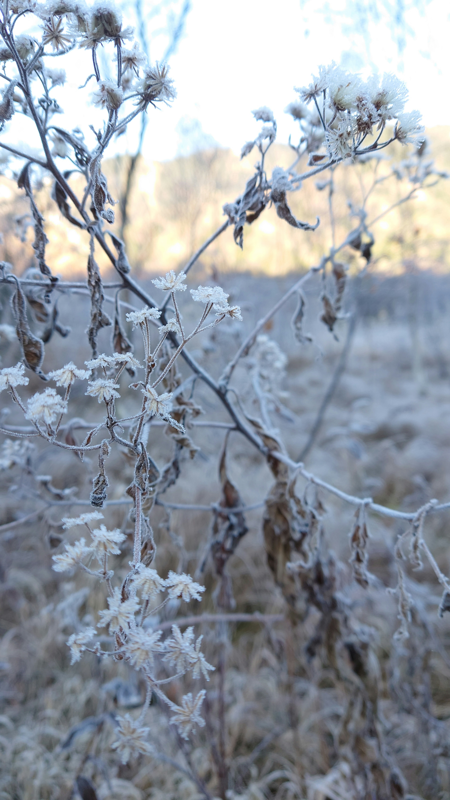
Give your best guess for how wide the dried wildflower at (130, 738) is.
0.5in
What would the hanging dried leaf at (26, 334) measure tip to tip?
1.5in
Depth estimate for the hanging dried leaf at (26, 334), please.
7.5in
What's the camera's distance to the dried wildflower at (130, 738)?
5.9in
